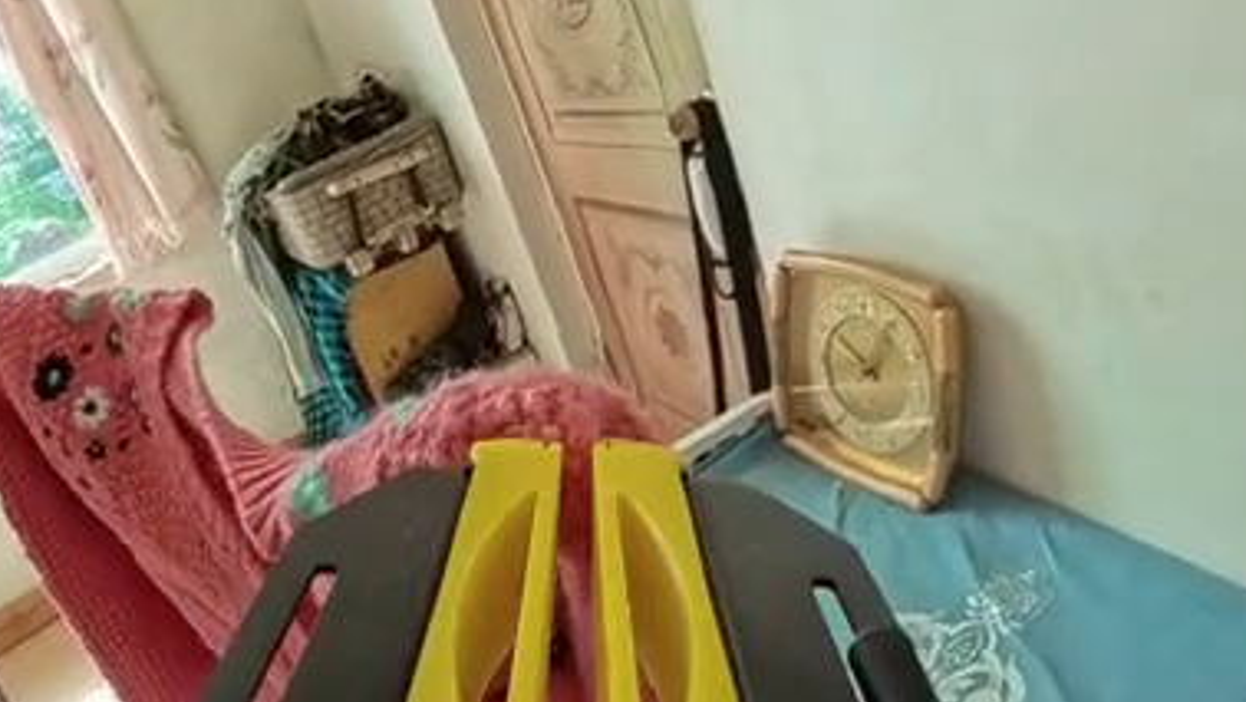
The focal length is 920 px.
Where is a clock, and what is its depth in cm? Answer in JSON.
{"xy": [871, 357], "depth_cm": 134.1}
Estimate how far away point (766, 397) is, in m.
1.569
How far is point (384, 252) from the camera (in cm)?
261.9
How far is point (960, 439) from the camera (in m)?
1.335
